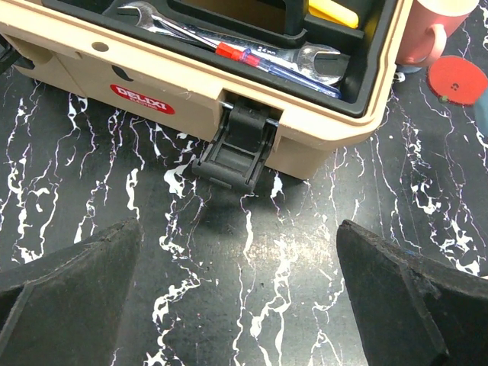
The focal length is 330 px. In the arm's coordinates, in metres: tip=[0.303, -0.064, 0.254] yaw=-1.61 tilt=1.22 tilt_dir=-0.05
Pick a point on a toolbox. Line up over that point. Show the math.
Toolbox: at (72, 42)
Going straight down, the gripper lands at: (231, 271)
Error right in the picture ≈ -0.131 m
Error up in the picture ≈ 0.160 m
Picture right, in the arm's axes = (cos(yaw), sin(yaw)) = (cos(-1.61), sin(-1.61)) = (-0.039, -0.999)
Picture up, in the arm's axes = (-sin(yaw), cos(yaw)) = (0.999, -0.039)
Move = error right × picture right + error up × picture up = -0.131 × (-0.039, -0.999) + 0.160 × (0.999, -0.039) = (0.165, 0.125) m
New position = tip + move = (0.303, -0.064) + (0.165, 0.125) = (0.468, 0.061) m
Distance to move = √(0.165² + 0.125²) = 0.207 m
Lined up already (within 0.02 m)? 0.207 ≥ 0.02, so no
